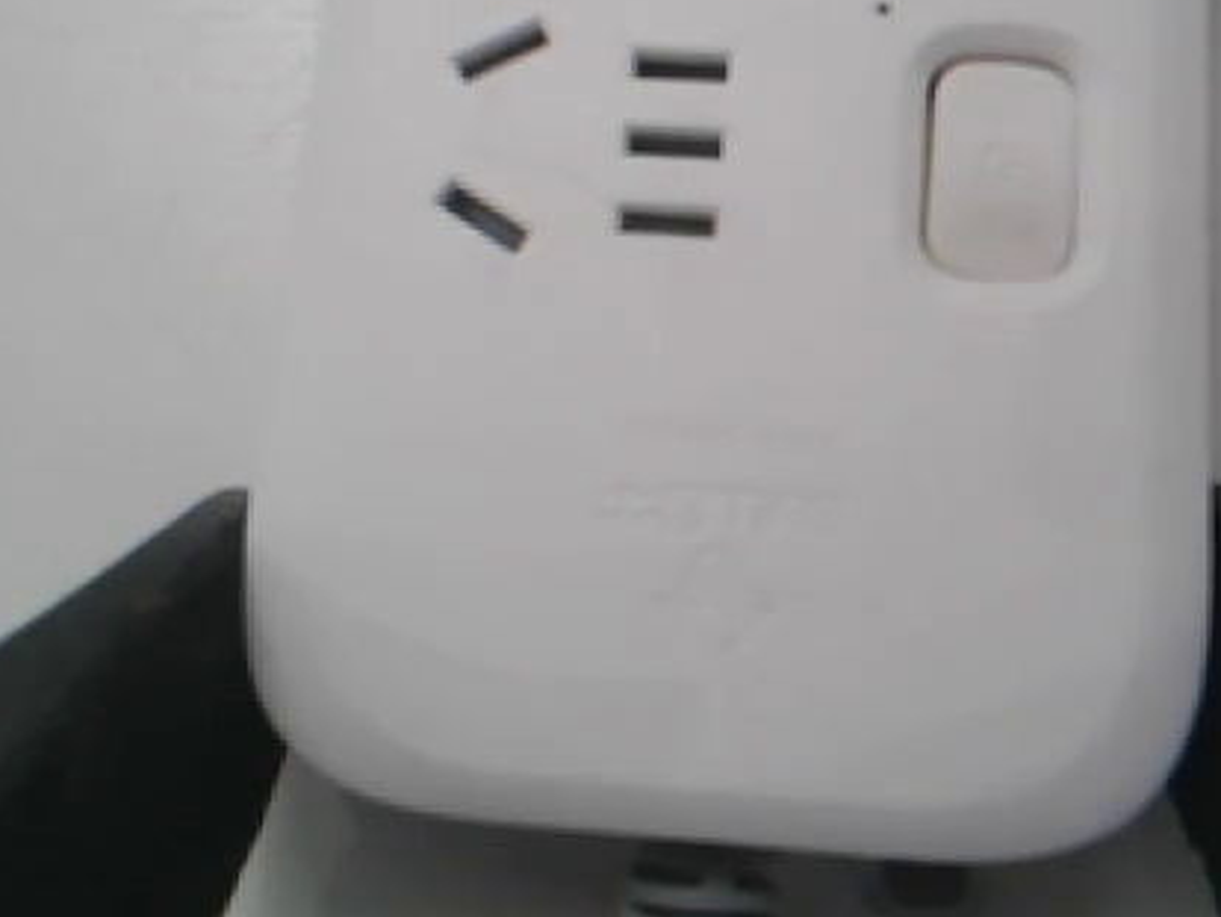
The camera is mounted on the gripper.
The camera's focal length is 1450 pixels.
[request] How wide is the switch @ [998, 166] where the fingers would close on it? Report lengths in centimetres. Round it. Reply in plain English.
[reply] Something like 1 cm.
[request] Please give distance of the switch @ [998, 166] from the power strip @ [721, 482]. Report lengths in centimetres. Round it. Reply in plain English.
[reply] About 3 cm.
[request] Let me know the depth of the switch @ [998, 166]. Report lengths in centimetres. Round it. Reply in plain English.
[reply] 11 cm or so.
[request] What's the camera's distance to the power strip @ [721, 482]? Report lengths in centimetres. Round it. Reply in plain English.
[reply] Around 10 cm.
